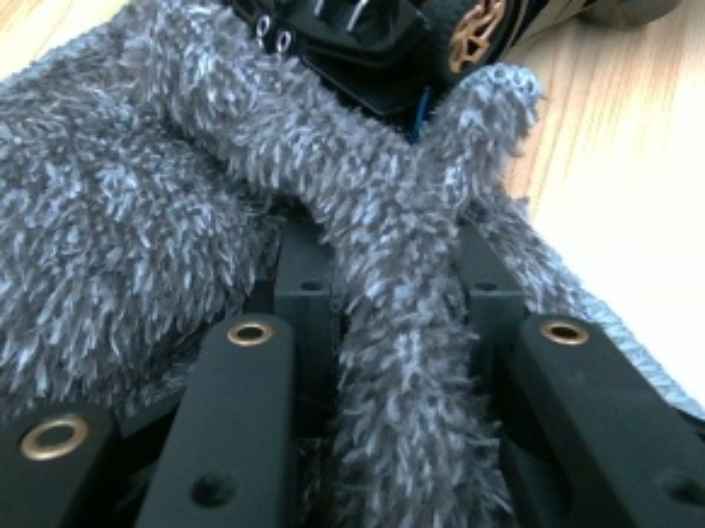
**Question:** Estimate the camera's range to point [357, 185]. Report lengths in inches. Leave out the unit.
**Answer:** 3.8

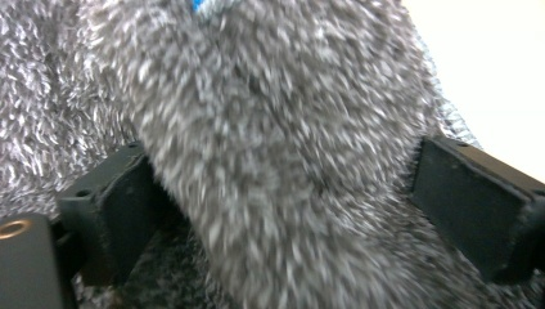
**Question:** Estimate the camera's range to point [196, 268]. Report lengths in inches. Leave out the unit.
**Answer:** 3.5

